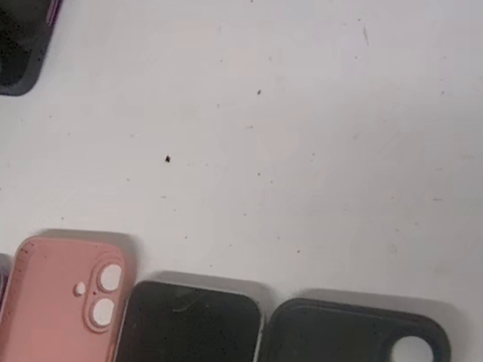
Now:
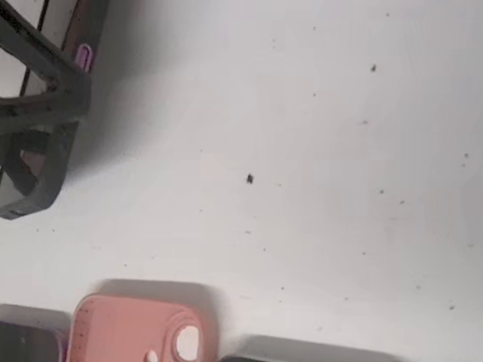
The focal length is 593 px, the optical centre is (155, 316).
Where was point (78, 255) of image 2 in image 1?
[21, 209]
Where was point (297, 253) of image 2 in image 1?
[198, 213]
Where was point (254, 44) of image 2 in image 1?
[177, 64]
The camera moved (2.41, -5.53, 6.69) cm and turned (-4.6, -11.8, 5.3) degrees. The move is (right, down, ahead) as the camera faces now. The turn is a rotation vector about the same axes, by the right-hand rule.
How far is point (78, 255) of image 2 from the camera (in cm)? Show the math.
Same point in image 1: (21, 209)
Lens distortion: small, but non-square pixels can throw off triangulation
Depth by eye ≈ 28.6 cm
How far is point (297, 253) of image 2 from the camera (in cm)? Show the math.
Same point in image 1: (198, 213)
Lens distortion: small, but non-square pixels can throw off triangulation
Depth by eye ≈ 21.8 cm
